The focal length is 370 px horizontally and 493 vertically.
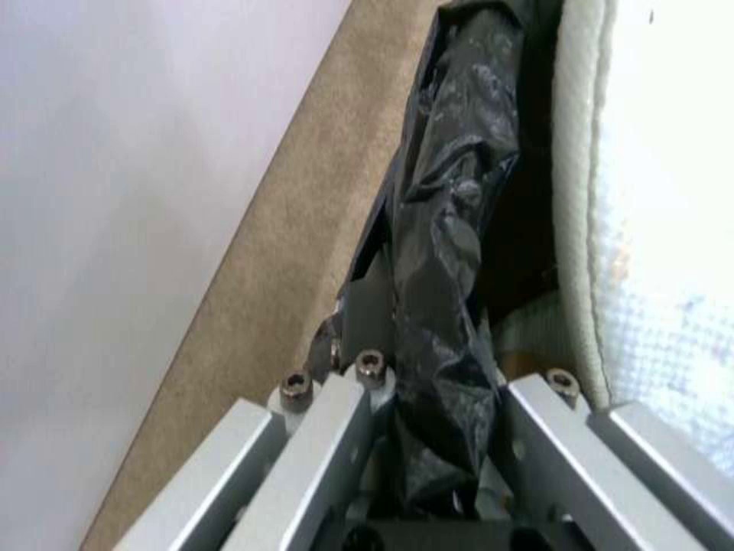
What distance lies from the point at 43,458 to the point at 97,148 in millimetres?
196

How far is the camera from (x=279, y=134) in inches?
23.08

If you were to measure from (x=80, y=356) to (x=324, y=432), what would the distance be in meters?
0.326

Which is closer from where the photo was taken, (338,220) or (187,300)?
(187,300)

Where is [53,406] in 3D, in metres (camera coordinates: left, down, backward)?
(0.250, 0.079, -0.296)

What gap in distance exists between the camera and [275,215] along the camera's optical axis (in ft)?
1.870

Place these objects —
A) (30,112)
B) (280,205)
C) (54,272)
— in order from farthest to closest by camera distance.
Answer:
(280,205), (54,272), (30,112)

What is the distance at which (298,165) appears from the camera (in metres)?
0.611

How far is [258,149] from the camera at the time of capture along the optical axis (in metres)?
0.524

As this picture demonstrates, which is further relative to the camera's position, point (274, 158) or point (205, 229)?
point (274, 158)

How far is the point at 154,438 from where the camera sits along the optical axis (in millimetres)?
436

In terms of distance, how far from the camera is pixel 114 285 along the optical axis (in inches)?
12.69

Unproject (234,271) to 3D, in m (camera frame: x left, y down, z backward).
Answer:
(0.187, -0.003, -0.527)

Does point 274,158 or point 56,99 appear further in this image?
point 274,158

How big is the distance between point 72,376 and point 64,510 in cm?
11.8

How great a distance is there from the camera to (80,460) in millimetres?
349

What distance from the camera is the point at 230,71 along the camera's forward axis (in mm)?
396

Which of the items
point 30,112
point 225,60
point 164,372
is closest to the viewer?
point 30,112

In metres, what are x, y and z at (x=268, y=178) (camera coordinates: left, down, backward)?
(0.156, -0.113, -0.593)

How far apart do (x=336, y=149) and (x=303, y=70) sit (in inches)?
4.23

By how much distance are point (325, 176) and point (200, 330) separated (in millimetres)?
260

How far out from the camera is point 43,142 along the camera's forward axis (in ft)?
0.733

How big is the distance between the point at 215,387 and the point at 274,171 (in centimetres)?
26.8
